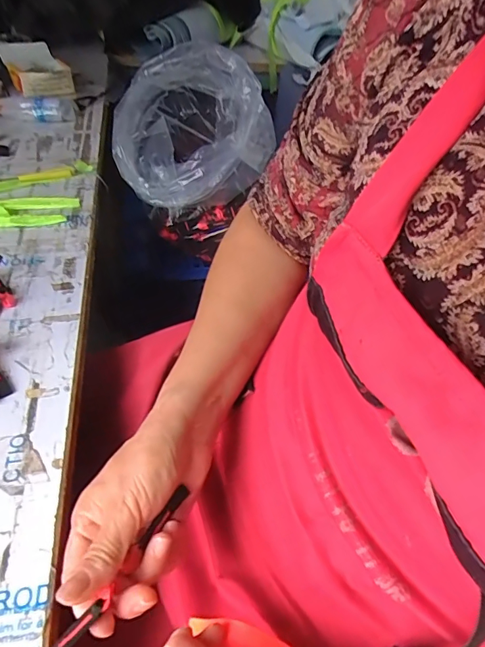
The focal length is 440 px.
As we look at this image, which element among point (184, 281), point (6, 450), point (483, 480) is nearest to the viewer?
point (483, 480)

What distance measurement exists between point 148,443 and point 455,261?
0.213 meters

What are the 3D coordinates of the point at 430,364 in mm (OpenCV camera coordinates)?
(80, 18, 186)

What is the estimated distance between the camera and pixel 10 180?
0.637 m

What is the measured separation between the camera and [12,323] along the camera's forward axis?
0.459m

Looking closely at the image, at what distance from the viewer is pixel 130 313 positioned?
2.610 feet

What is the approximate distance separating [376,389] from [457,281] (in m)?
0.063

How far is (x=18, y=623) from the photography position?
0.947 ft

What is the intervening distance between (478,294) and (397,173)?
68 millimetres

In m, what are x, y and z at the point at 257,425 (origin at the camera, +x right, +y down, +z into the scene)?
(0.011, 0.079, 0.339)

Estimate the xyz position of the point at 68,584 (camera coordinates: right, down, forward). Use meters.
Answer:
(-0.096, 0.145, 0.242)

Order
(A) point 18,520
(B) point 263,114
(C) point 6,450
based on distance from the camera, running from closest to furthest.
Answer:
1. (A) point 18,520
2. (C) point 6,450
3. (B) point 263,114

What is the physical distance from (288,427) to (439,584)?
0.124 metres

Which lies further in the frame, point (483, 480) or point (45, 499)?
point (45, 499)

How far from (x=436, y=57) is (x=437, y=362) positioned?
0.459 feet

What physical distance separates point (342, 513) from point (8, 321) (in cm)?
38.3

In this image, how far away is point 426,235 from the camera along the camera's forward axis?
0.681ft

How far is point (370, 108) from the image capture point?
9.18 inches

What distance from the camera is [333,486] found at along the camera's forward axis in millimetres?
273

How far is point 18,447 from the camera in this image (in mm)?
370

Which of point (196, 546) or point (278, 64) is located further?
point (278, 64)

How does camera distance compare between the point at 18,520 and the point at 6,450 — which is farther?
the point at 6,450

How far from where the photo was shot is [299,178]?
309 millimetres
